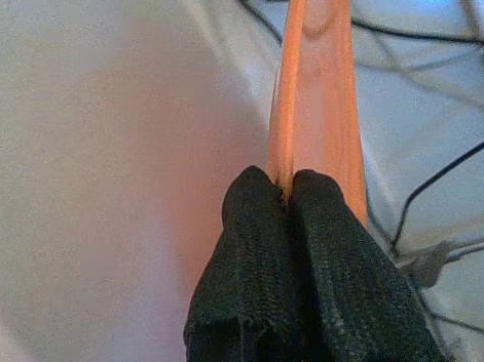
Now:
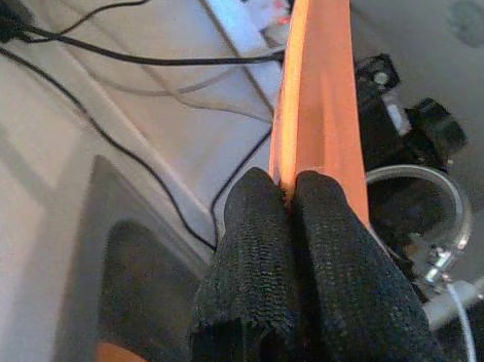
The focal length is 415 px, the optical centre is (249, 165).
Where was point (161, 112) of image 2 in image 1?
[377, 88]
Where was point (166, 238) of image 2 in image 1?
hidden
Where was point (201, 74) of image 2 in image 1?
[434, 53]
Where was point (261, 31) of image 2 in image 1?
out of view
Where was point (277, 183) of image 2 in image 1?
on the gripper
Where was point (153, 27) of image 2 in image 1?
out of view
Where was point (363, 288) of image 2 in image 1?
on the gripper
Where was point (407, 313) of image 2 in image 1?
on the gripper
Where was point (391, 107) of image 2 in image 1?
out of view
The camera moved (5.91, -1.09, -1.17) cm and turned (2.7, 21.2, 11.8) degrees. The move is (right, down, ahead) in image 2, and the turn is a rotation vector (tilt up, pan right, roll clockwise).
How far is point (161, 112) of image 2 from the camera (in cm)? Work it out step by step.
In image 1: (377, 88)
Lens distortion: small
With the camera's turn undone = (377, 88) rotated by (-2.7, -21.2, -11.8) degrees = (205, 103)
Parallax in x = 205 − 161 = 44 px
Pixels from centre = 205 − 249 = -44 px
Depth = (focal length × move right − pixels from centre × move ahead) ÷ parallax = (415 × 5.91 − (-44) × (-1.17)) ÷ 44 = (2452.65 − 51.48) ÷ 44 = 2401.17 ÷ 44 = 54.6 cm
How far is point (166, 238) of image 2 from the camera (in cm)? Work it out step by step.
In image 1: hidden, so can't triangulate
Depth ≈ 51.1 cm
